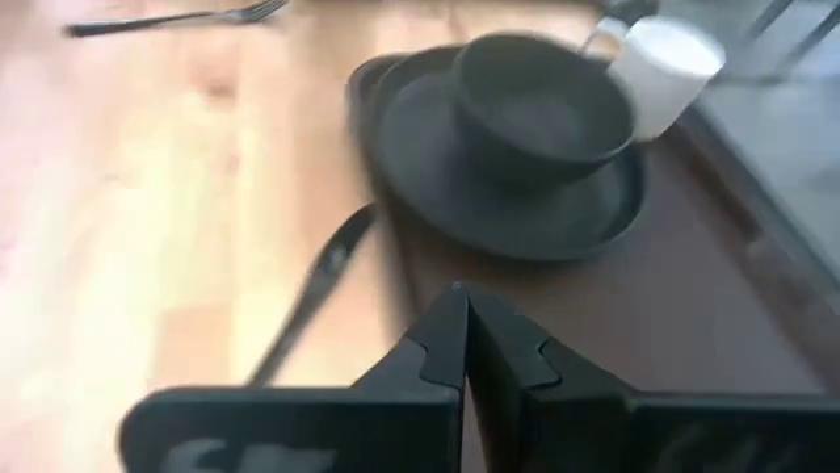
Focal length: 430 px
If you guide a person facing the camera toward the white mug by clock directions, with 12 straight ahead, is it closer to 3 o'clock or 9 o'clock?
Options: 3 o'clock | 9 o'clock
9 o'clock
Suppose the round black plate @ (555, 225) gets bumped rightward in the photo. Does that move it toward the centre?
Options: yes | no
no
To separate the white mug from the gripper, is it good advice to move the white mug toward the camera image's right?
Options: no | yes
yes
